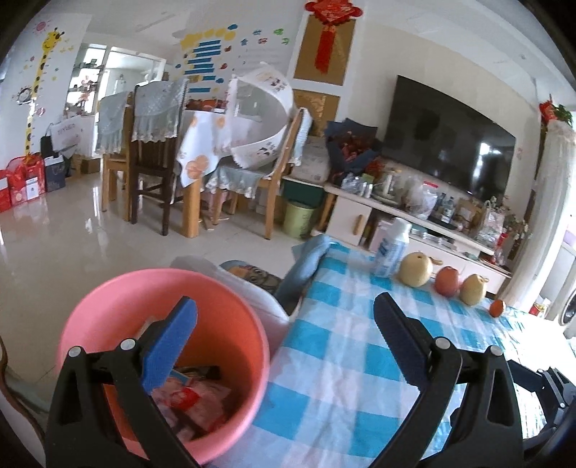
1. Camera-to-pink bin at <108, 306> range? A rough figure will do.
about 0.2 m
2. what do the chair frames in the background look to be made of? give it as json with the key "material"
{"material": "wood"}
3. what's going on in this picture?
a gripper with black and blue fingers is held over a table with a blue and white checked cloth and a pink bin with some rubbish in it, in a bright room with chairs, another table and a tv on the wall.
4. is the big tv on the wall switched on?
no, its screen is dark.
